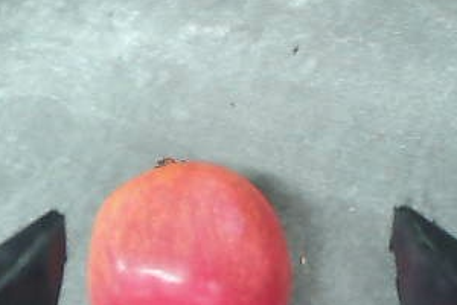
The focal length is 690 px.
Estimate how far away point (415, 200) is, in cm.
28.7
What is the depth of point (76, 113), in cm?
37.5
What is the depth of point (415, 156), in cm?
29.7
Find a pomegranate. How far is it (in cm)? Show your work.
Pixel: (191, 270)
Endpoints: (87, 272), (291, 272)
Size in the image = 291 - 87 = 204 px
Physical size ≈ 7.4 cm
Depth = focal length × physical size / size in the image = 690 × 7.4 / 204 = 25.0 cm
